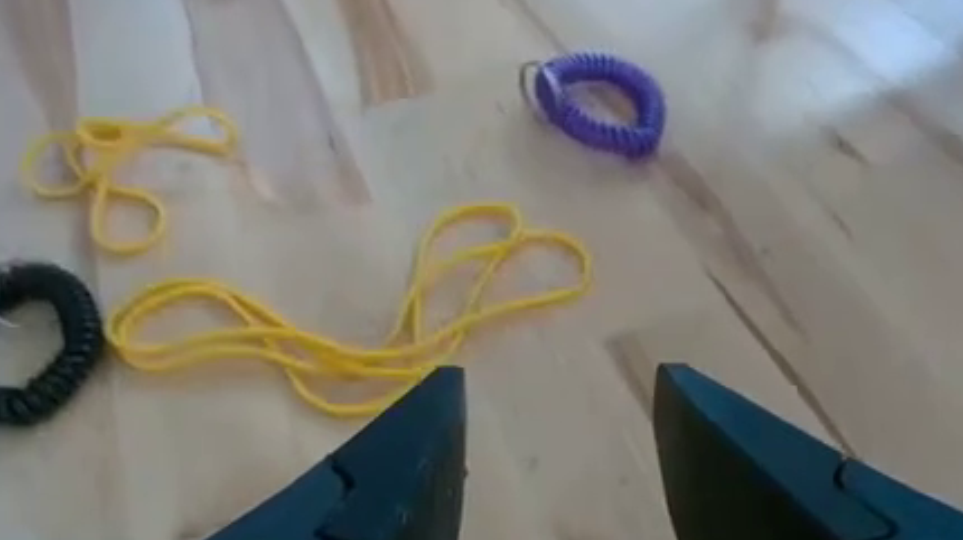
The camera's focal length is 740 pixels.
Ranking the objects by how close they appear to the image's bottom edge, closest first, does the black coil @ (25, 283) rank above the purple coil @ (587, 66)?
A. yes
B. no
Answer:
A.
Tapping the black coil @ (25, 283) on its right side as the camera sees it: will that move the black coil @ (25, 283) away from the purple coil @ (587, 66)?
A. yes
B. no
Answer:
A.
If you cropped rows off the top of the photo one at a time, which of the black coil @ (25, 283) or the purple coil @ (587, 66) would disappear first?
A. the purple coil
B. the black coil
Answer:
A.
